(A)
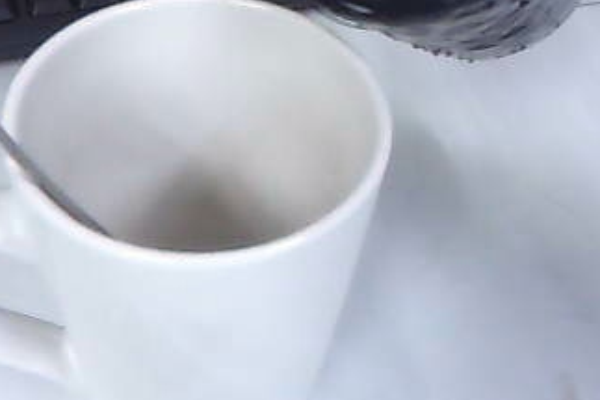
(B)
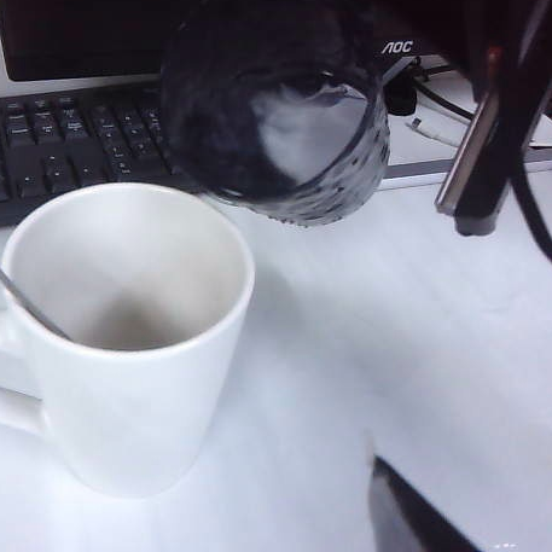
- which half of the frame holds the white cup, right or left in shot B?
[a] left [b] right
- [a] left
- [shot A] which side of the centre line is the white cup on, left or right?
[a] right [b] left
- [b] left
